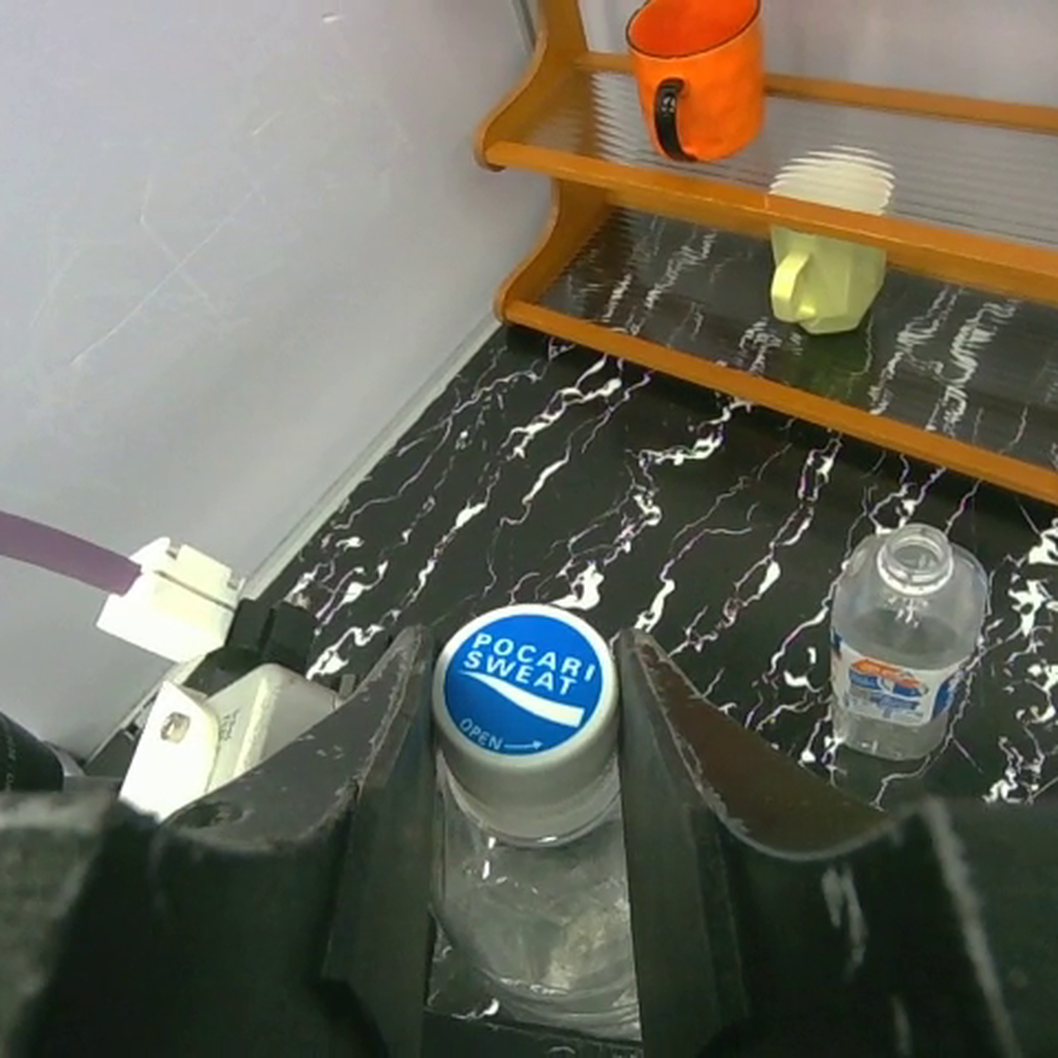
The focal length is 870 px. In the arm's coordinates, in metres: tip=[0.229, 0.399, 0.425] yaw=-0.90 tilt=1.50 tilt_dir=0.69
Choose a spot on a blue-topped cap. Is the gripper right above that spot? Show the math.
Blue-topped cap: at (525, 679)
Going straight down, the gripper lands at: (531, 650)
Error right in the picture: about 0.004 m
Error up in the picture: about -0.013 m
Picture right, in the arm's axes = (cos(yaw), sin(yaw)) = (cos(-0.90), sin(-0.90)) = (0.622, -0.783)
Picture up, in the arm's axes = (-sin(yaw), cos(yaw)) = (0.783, 0.622)
Move = error right * picture right + error up * picture up = 0.004 * (0.622, -0.783) + (-0.013) * (0.783, 0.622) = (-0.008, -0.011) m
Goal = tip + move = (0.229, 0.399) + (-0.008, -0.011) = (0.221, 0.388) m
Distance to move = sqrt((-0.008)^2 + (-0.011)^2) = 0.014 m
Lined up (within 0.02 m)? 0.014 < 0.02, so yes
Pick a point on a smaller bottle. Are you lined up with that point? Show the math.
Smaller bottle: at (907, 644)
Going straight down, the gripper lands at: (531, 650)
Error right in the picture: about 0.098 m
Error up in the picture: about 0.116 m
Picture right, in the arm's axes = (cos(yaw), sin(yaw)) = (cos(-0.90), sin(-0.90)) = (0.622, -0.783)
Picture up, in the arm's axes = (-sin(yaw), cos(yaw)) = (0.783, 0.622)
Move = error right * picture right + error up * picture up = 0.098 * (0.622, -0.783) + 0.116 * (0.783, 0.622) = (0.152, -0.005) m
Goal = tip + move = (0.229, 0.399) + (0.152, -0.005) = (0.381, 0.394) m
Distance to move = sqrt(0.152^2 + (-0.005)^2) = 0.152 m
Lined up (within 0.02 m)? 0.152 >= 0.02, so no
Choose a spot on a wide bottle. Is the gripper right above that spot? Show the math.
Wide bottle: at (538, 937)
Going straight down, the gripper lands at: (531, 650)
Error right in the picture: about -0.008 m
Error up in the picture: about -0.039 m
Picture right, in the arm's axes = (cos(yaw), sin(yaw)) = (cos(-0.90), sin(-0.90)) = (0.622, -0.783)
Picture up, in the arm's axes = (-sin(yaw), cos(yaw)) = (0.783, 0.622)
Move = error right * picture right + error up * picture up = -0.008 * (0.622, -0.783) + (-0.039) * (0.783, 0.622) = (-0.036, -0.018) m
Goal = tip + move = (0.229, 0.399) + (-0.036, -0.018) = (0.193, 0.381) m
Distance to move = sqrt((-0.036)^2 + (-0.018)^2) = 0.040 m
Lined up (within 0.02 m)? 0.040 >= 0.02, so no
